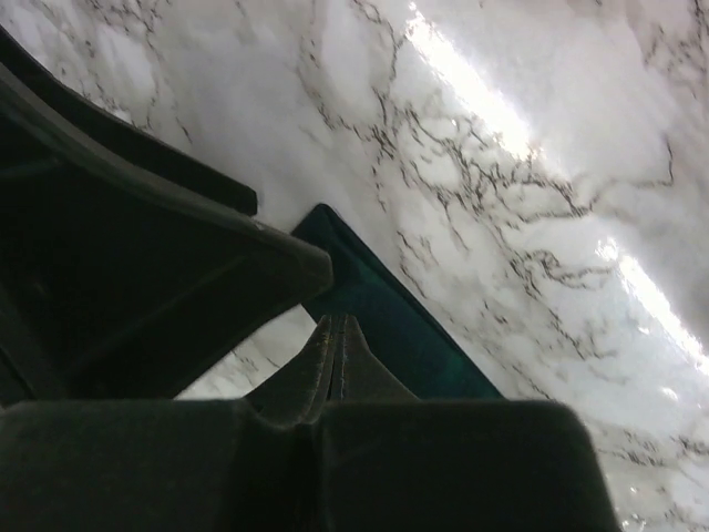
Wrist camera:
Depth of the spot at column 637, row 50 from the viewer, in centimetres?
14.6 cm
Depth of the spot at column 67, row 29 from the viewer, in centimetres?
21.4 cm
Depth of the spot at column 641, row 198 from the viewer, in centimetres?
15.3 cm
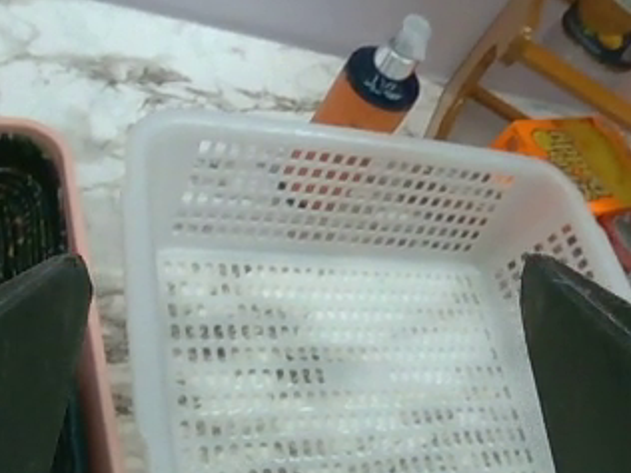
Depth of the spot at column 118, row 102 from the viewer, in centimetres?
59.9 cm
Depth of the spot at column 76, row 14 from the viewer, in centimetres?
63.1 cm
Depth of the spot at column 300, row 108 from the viewer, in centimetres?
68.0 cm
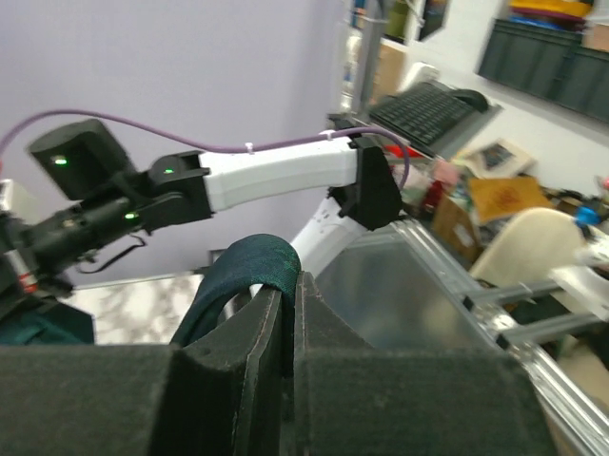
Depth of the spot at column 503, row 142 from the viewer, in centimetres?
232.0 cm
Depth of the spot at column 115, row 30 from the viewer, in centimetres?
59.3 cm
Depth of the spot at column 213, row 200 from the viewer, in centimetres?
41.7 cm
